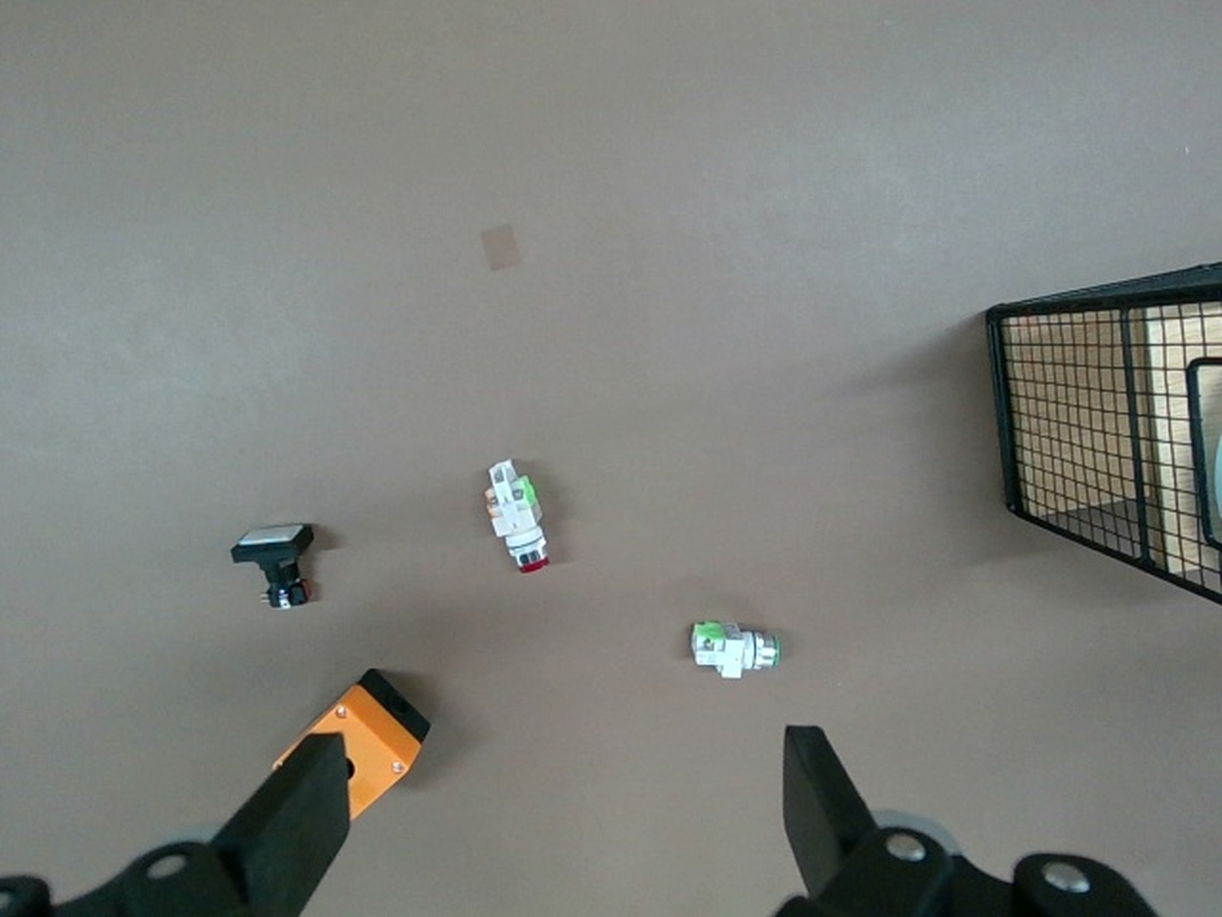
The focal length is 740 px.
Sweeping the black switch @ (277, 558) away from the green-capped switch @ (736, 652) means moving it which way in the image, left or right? left
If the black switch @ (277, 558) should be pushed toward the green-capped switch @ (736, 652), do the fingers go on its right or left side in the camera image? left
